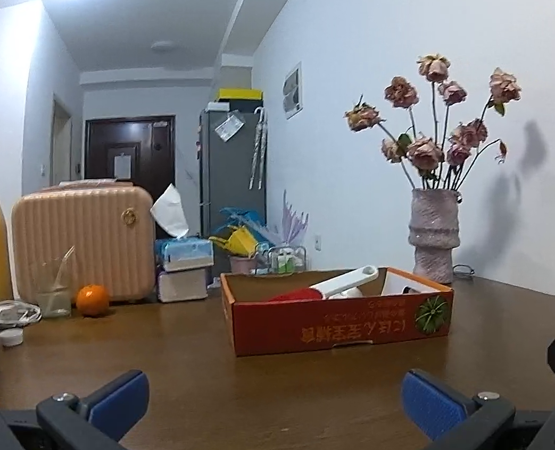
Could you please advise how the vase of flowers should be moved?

Hold the vase upright, gently.

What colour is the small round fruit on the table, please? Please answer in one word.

Orange

Measure the pink suitcase at x=88, y=243 to the long white handle at x=346, y=283, straight line. Round it. Use a full sentence.

Taking depth into account, the pink suitcase at x=88, y=243 and the long white handle at x=346, y=283 are 19 inches apart.

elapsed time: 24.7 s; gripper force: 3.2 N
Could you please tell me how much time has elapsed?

24.7 s

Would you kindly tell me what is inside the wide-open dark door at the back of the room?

The dark door is actually closed.

